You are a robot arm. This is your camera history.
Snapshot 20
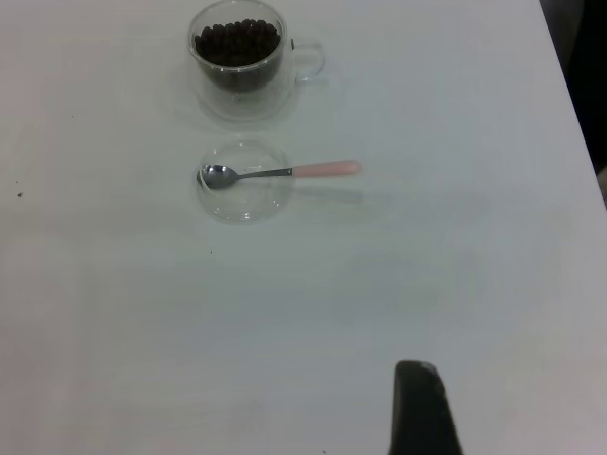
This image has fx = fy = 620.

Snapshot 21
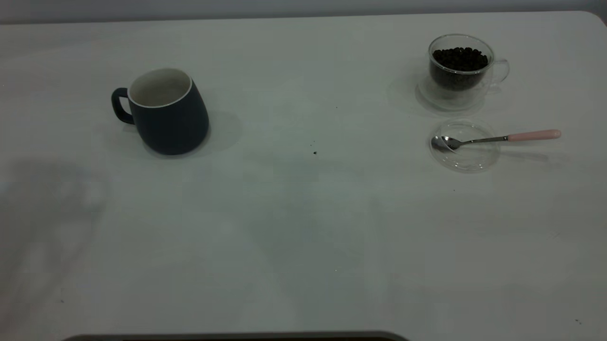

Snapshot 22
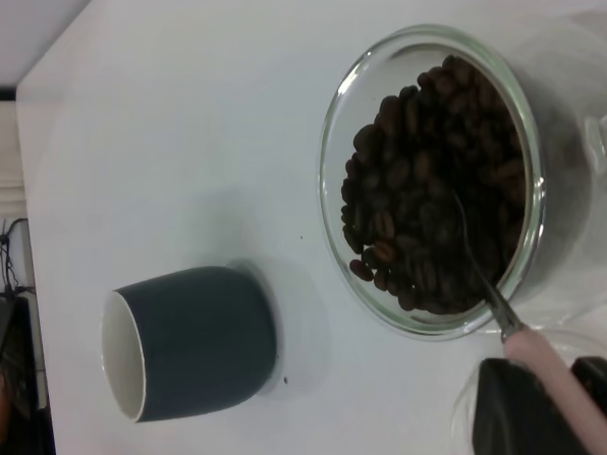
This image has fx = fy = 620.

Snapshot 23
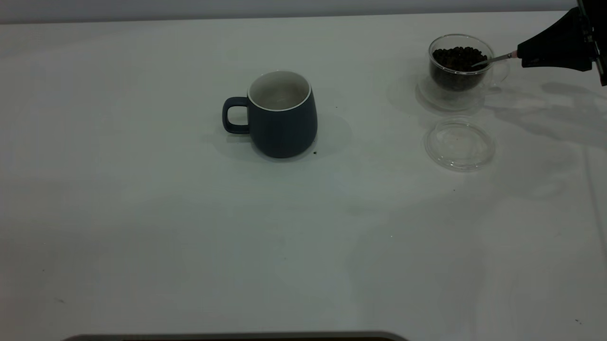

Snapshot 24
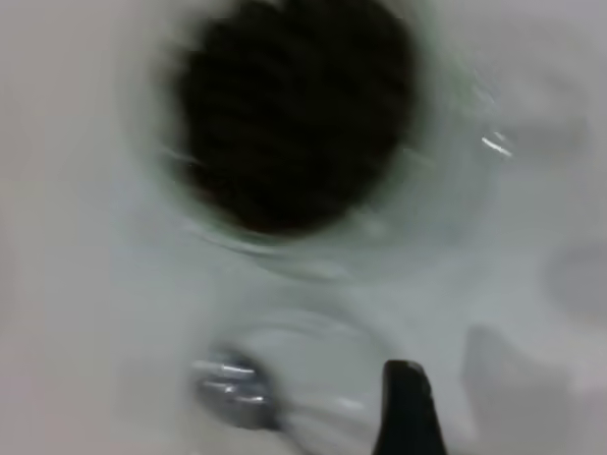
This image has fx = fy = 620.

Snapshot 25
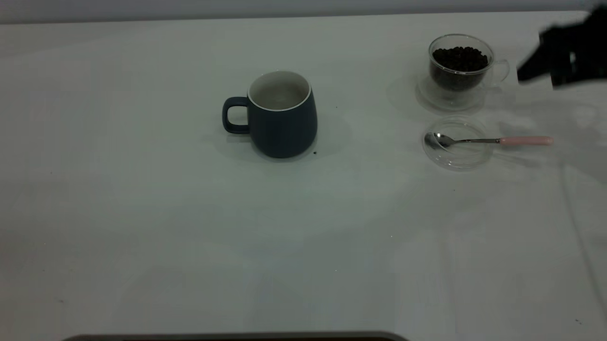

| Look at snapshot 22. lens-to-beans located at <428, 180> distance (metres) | 0.19 |
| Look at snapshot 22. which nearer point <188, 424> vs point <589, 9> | point <589, 9> |
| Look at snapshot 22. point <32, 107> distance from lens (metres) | 0.83 |
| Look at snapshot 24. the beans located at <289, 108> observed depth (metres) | 0.19 |
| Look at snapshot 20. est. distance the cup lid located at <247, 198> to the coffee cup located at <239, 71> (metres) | 0.11 |
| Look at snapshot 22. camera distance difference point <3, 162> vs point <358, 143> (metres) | 0.70 |
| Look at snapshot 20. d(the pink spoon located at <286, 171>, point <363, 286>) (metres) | 0.12 |
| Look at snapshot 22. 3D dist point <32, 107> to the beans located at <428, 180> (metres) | 0.77 |
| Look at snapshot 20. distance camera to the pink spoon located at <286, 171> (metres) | 0.53 |
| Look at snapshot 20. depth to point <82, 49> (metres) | 0.64 |
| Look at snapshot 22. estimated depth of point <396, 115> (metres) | 0.20 |
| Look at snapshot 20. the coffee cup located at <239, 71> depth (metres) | 0.53 |
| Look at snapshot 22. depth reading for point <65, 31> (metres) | 0.69 |
